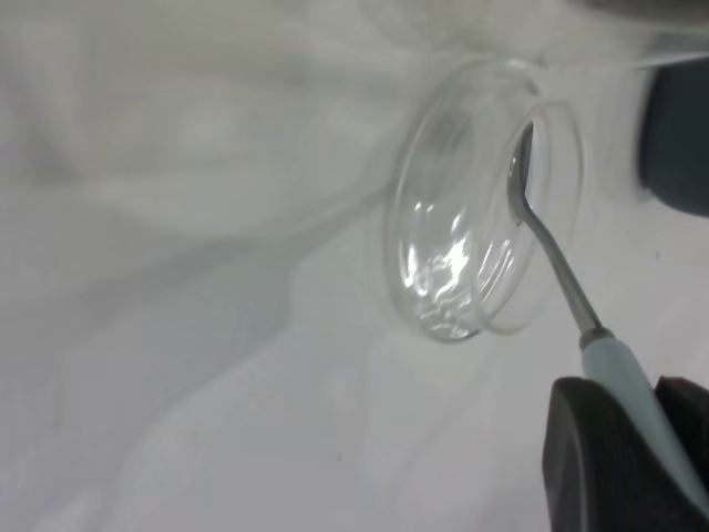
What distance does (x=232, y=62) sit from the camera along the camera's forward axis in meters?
0.14

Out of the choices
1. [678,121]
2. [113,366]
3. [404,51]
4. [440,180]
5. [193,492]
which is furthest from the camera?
[678,121]

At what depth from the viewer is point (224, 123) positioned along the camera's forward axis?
144mm

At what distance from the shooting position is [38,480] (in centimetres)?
13.0

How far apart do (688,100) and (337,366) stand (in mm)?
234

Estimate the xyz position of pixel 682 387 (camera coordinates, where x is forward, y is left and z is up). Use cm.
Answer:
(11.9, -5.6, -2.0)

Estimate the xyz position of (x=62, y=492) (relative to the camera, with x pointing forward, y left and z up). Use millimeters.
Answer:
(135, 59, -43)

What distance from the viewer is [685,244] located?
0.50 metres

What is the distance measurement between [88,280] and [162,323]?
0.02 metres

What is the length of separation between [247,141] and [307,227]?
3.0cm

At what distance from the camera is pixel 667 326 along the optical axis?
52.3cm

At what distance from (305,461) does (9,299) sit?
0.10m

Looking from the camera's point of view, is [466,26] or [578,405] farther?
[466,26]

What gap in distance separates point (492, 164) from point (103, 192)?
5.89 inches

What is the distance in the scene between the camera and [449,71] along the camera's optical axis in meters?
0.21

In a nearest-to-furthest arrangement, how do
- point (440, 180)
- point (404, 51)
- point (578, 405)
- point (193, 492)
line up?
point (578, 405)
point (193, 492)
point (404, 51)
point (440, 180)

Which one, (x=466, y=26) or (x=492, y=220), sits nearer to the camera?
(x=466, y=26)

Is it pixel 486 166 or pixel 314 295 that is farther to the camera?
pixel 486 166

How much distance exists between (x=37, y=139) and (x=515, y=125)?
0.18 m

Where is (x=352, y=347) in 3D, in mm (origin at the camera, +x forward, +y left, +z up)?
(201, 3, -22)

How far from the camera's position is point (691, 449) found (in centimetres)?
11.2

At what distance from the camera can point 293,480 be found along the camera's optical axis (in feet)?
0.64

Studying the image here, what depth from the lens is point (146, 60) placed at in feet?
0.42
